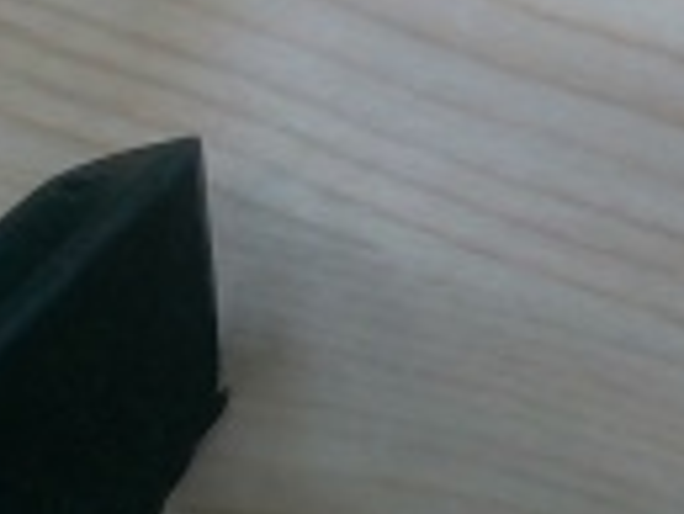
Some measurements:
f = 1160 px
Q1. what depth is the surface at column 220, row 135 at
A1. Measured from the camera, the surface at column 220, row 135 is 116 millimetres away.

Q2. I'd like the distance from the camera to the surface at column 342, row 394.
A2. In this image, the depth of the surface at column 342, row 394 is roughly 104 millimetres.

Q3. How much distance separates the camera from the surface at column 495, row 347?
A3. The surface at column 495, row 347 is at a depth of 103 millimetres.

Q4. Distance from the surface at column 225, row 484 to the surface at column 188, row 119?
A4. Measured point to point, the surface at column 188, row 119 and the surface at column 225, row 484 are 36 millimetres apart.

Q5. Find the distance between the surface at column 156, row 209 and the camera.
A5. Seen from the camera, the surface at column 156, row 209 lies at a depth of 82 millimetres.

